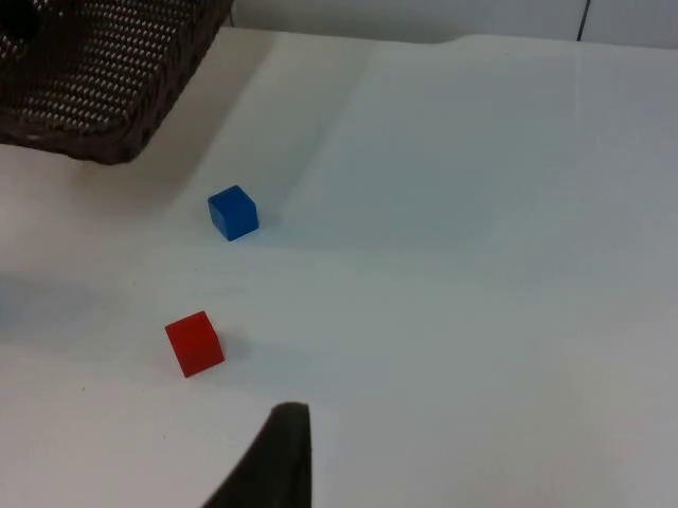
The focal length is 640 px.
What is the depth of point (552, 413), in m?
0.425
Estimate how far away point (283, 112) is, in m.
0.647
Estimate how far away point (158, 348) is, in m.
0.468
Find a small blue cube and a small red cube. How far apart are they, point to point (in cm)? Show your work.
Small blue cube: at (232, 212), depth: about 51.6 cm
Small red cube: at (194, 341), depth: about 43.8 cm
Offset across the image: about 9.6 cm
Depth offset = 51.6 - 43.8 = 7.8 cm
Straight-line distance = sqrt(offset across the image^2 + depth offset^2) = sqrt(9.6^2 + 7.8^2) = 12.4 cm
